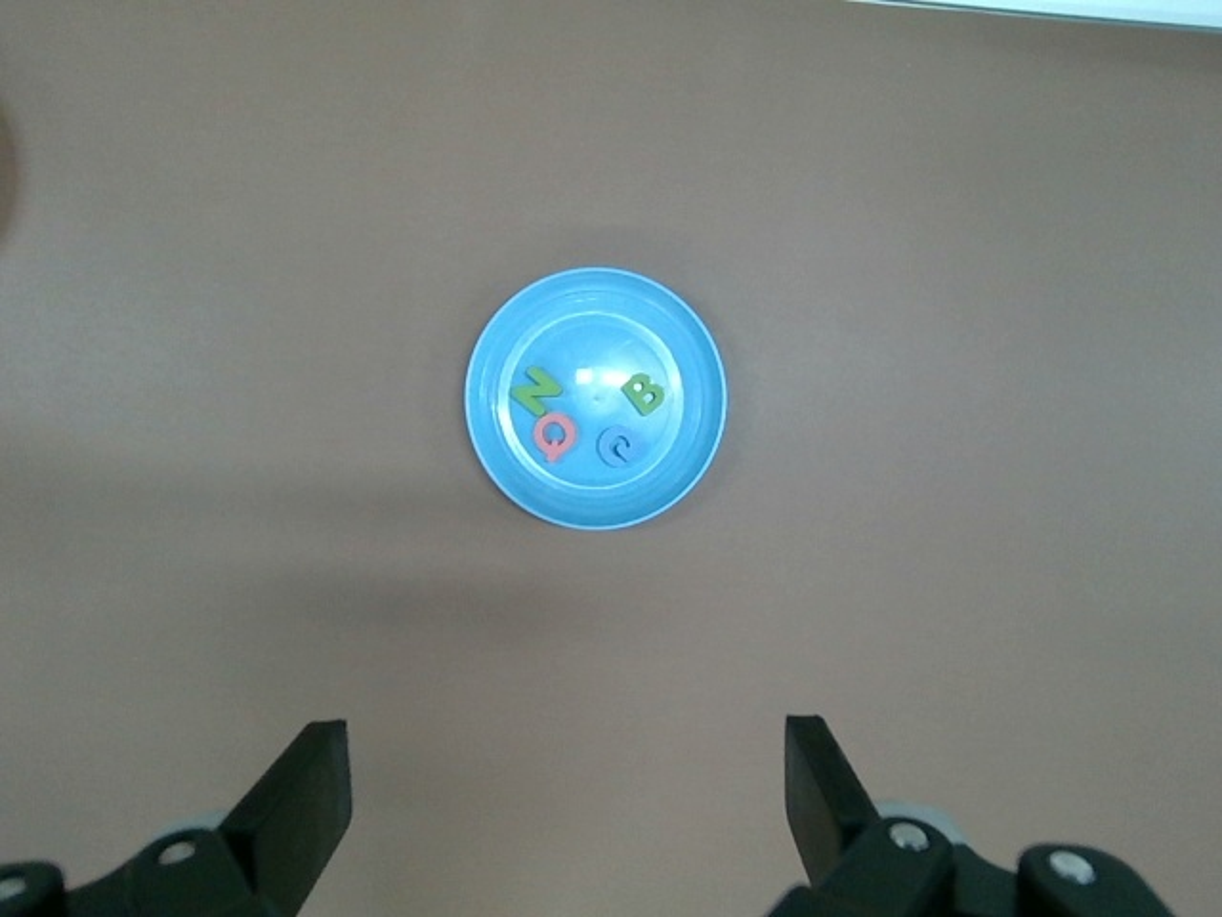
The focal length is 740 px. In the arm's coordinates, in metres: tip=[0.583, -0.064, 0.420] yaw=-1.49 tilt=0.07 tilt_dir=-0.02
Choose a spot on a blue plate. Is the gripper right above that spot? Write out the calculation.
Blue plate: pixel (594, 501)
Where the gripper would land: (593, 516)
Error right in the picture ≈ 0.001 m
Error up in the picture ≈ 0.011 m
Picture right, in the arm's axes = (cos(yaw), sin(yaw)) = (cos(-1.49), sin(-1.49)) = (0.081, -0.997)
Picture up, in the arm's axes = (-sin(yaw), cos(yaw)) = (0.997, 0.081)
Move = error right × picture right + error up × picture up = 0.001 × (0.081, -0.997) + 0.011 × (0.997, 0.081) = (0.011, 0.000) m
Goal = tip + move = (0.583, -0.064) + (0.011, 0.000) = (0.594, -0.064) m
Length of the move = √(0.011² + 0.000²) = 0.011 m
Lined up (within 0.02 m)? 0.011 < 0.02, so yes
